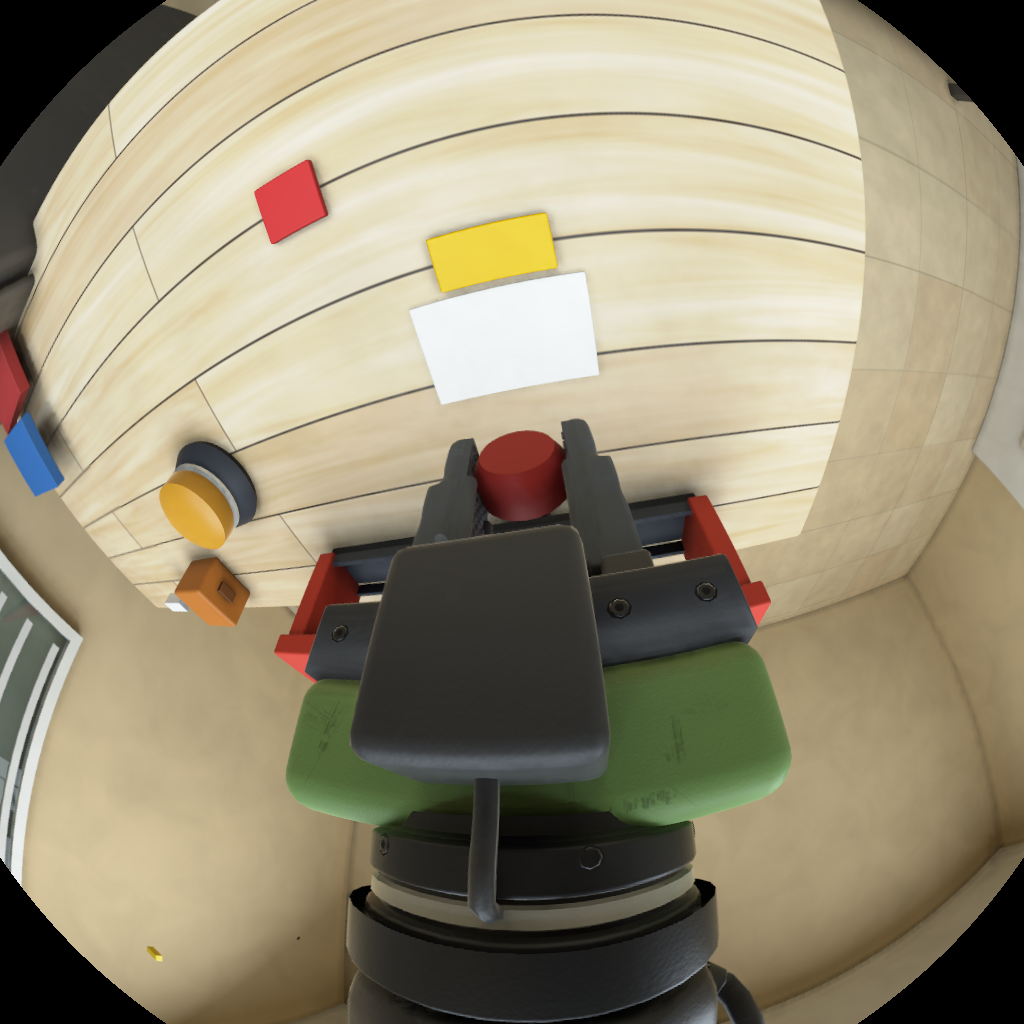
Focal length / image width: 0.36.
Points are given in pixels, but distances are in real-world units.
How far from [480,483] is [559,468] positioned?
0.03 meters

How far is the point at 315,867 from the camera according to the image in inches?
47.82

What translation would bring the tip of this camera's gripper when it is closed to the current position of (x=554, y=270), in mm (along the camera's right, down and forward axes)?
(27, -158, 82)

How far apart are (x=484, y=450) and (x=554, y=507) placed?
0.111ft

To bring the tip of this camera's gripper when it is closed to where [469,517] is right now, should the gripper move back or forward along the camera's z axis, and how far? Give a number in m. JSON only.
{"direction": "back", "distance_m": 0.042}

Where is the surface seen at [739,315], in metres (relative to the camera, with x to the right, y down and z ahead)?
(0.197, -0.170, 0.249)

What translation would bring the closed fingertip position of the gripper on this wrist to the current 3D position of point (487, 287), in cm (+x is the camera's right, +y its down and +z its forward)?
(-2.3, -14.8, 9.2)

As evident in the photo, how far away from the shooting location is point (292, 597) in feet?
1.76

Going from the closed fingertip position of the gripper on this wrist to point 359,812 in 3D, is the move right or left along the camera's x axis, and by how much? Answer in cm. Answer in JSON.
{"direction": "left", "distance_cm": 3.1}

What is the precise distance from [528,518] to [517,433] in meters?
0.04

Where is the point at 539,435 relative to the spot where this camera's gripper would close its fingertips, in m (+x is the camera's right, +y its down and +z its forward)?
(0.006, -0.005, -0.019)

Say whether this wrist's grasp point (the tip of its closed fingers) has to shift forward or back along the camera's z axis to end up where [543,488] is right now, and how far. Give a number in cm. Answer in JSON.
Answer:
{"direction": "back", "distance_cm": 3.2}

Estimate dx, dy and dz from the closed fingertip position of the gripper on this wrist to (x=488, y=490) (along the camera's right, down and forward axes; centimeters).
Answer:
(-1.3, 1.6, -2.8)

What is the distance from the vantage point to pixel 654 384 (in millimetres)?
301

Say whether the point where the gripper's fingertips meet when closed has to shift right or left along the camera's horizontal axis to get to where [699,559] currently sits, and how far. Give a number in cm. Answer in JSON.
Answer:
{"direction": "right", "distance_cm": 3.4}

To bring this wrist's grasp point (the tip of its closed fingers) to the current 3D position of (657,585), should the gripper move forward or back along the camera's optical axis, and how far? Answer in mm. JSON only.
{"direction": "back", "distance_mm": 88}

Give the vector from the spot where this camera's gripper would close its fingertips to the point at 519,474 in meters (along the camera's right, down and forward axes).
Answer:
(-0.002, 0.011, -0.033)

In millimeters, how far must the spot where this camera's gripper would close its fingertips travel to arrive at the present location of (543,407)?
179

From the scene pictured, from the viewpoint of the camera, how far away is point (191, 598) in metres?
0.43

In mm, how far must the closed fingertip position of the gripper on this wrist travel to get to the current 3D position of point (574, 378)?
175
